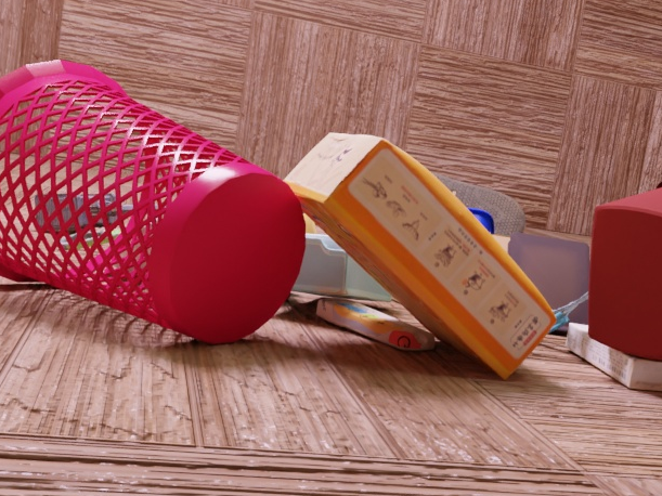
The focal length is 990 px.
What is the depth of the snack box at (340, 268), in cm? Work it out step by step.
Opposite edges: (293, 285), (392, 299)
True size ≈ 9.2 cm
Size in the image = √((392 − 293)² + (299 − 285)²) = 100 px
Depth = focal length × true size / size in the image = 990 × 9.2 / 100 = 91.1 cm
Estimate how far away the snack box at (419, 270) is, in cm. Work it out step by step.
Opposite edges: (316, 144), (533, 351)
True size ≈ 23.0 cm
Size in the image = √((533 − 316)² + (351 − 144)²) = 300 px
Depth = focal length × true size / size in the image = 990 × 23.0 / 300 = 75.9 cm
